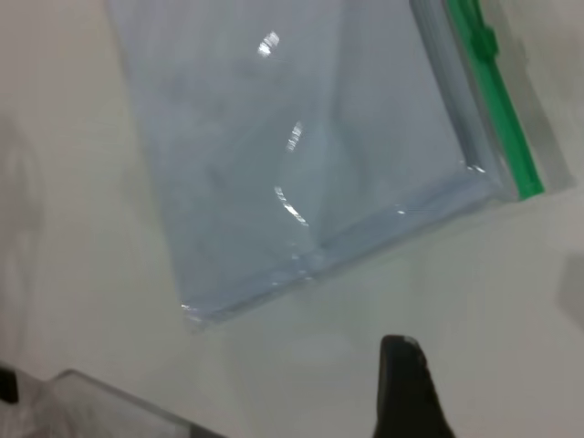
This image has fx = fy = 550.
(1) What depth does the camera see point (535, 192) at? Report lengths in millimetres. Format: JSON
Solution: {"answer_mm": 220}
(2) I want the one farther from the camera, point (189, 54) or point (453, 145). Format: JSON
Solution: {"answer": "point (189, 54)"}
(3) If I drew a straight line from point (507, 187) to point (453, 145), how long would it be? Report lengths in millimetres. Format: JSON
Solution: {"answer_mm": 29}
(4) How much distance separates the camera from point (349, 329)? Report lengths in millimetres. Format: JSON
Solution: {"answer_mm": 291}
